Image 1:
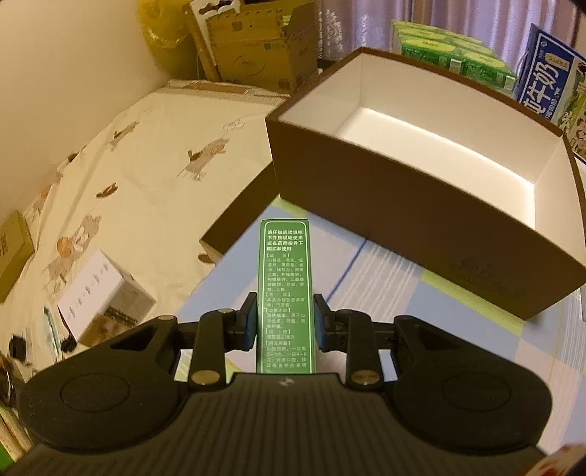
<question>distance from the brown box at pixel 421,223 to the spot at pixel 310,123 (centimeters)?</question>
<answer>I'd say 18.1 cm.</answer>
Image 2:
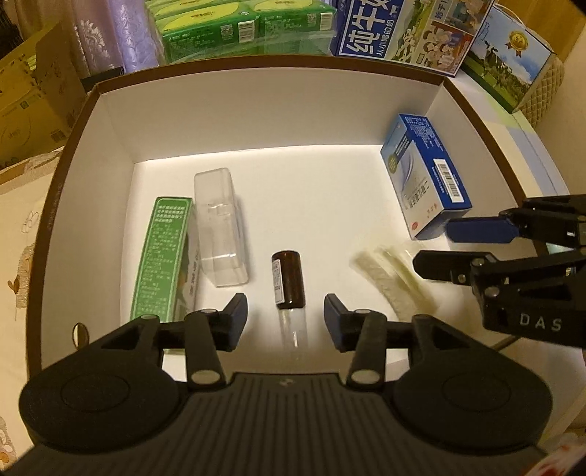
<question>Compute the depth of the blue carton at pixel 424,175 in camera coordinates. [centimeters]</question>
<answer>I'd say 22.4 cm.</answer>
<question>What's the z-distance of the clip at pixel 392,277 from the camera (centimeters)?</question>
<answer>The depth is 24.3 cm.</answer>
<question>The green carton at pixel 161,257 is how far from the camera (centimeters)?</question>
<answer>Roughly 17.4 cm from the viewpoint.</answer>
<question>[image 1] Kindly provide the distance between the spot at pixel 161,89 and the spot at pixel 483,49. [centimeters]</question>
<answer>148.4 cm or so.</answer>
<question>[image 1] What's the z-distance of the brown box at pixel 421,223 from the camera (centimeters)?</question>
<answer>It's about 22.0 cm away.</answer>
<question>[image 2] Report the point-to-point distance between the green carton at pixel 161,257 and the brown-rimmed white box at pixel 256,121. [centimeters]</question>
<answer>My estimate is 16.2 cm.</answer>
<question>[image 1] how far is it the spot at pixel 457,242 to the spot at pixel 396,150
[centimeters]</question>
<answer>Around 20.3 cm.</answer>
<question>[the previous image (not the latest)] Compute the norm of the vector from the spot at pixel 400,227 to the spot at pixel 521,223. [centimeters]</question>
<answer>Best guess: 11.6 cm.</answer>
